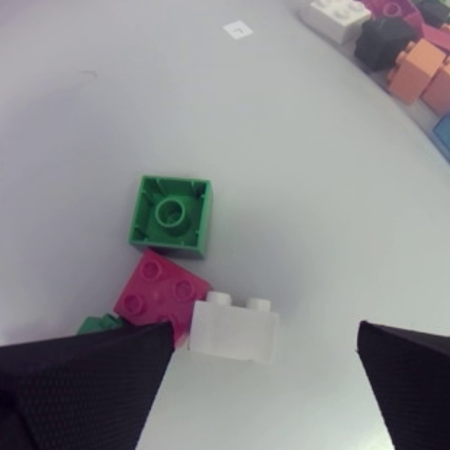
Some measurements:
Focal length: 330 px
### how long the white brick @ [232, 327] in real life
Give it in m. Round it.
I'd put the white brick @ [232, 327] at 0.03 metres.

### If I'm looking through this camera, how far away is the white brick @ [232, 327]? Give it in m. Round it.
It's about 0.12 metres away.

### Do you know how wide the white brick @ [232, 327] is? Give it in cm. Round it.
2 centimetres or so.

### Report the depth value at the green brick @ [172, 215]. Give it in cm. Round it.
15 centimetres from the camera.

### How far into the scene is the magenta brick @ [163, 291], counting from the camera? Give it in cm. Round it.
The magenta brick @ [163, 291] sits about 13 centimetres away.

